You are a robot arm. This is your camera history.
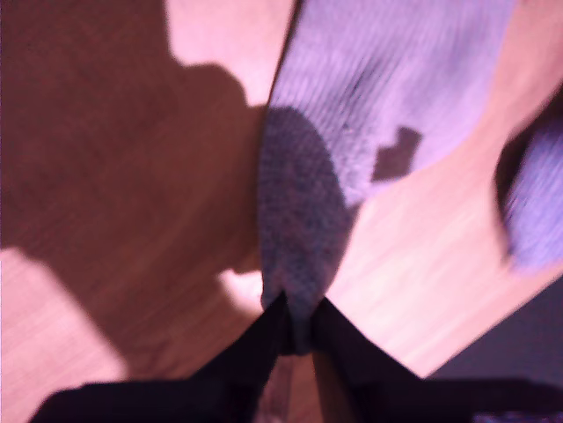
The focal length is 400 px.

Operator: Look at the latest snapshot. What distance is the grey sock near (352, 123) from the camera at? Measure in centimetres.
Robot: 13.9
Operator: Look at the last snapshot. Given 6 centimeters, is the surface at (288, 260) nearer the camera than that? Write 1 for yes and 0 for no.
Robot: 0
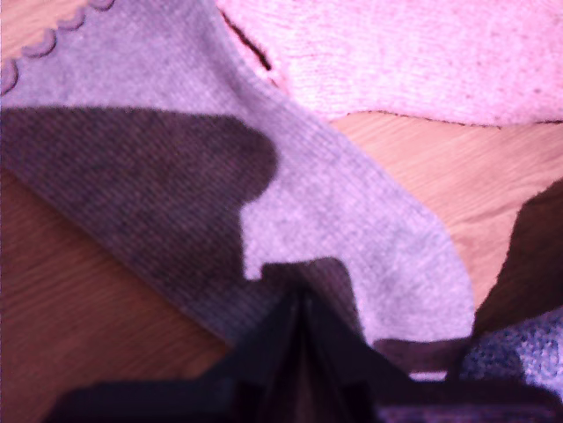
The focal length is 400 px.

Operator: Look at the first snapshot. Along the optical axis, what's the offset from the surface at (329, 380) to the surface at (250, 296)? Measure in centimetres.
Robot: 7.3
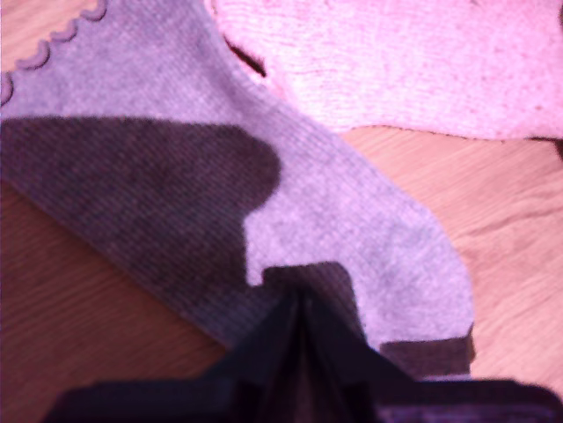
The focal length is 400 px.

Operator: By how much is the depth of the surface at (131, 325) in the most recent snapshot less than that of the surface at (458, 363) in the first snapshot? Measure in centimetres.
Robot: 10.1
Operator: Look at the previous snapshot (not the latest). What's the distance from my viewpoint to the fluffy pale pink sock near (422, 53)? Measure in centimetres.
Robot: 15.1
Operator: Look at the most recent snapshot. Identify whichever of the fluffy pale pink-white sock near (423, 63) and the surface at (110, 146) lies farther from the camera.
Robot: fluffy pale pink-white sock near (423, 63)
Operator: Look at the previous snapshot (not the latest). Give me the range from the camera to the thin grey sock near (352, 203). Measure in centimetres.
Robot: 13.2
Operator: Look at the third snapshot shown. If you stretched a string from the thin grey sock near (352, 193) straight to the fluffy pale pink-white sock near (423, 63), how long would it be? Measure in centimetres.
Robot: 6.5
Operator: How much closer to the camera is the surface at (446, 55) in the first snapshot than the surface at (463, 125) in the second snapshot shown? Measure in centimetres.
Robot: 2.2
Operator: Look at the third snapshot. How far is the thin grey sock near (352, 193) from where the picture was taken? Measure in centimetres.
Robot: 13.8
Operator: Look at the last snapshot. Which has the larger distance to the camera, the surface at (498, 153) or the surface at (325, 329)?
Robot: surface at (498, 153)
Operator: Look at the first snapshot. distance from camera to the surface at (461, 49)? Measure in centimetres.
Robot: 14.0
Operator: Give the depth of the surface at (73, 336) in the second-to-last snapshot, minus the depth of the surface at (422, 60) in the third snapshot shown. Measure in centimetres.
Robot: -3.9
